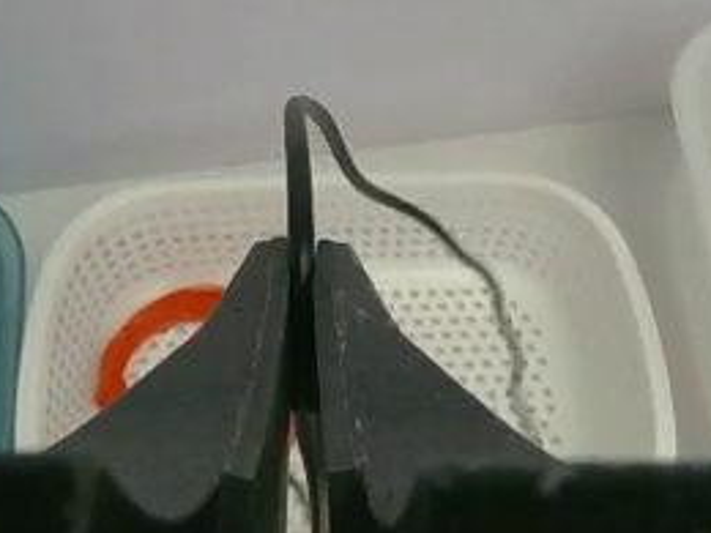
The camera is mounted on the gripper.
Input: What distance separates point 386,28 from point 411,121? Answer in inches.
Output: 4 in or so.
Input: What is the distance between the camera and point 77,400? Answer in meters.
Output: The depth is 0.66 m.
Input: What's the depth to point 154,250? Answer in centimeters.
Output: 70 cm, roughly.
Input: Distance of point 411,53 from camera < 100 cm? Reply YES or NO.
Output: YES
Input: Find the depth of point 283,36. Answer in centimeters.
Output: Its depth is about 68 cm.
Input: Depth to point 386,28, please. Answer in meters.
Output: Around 0.69 m.
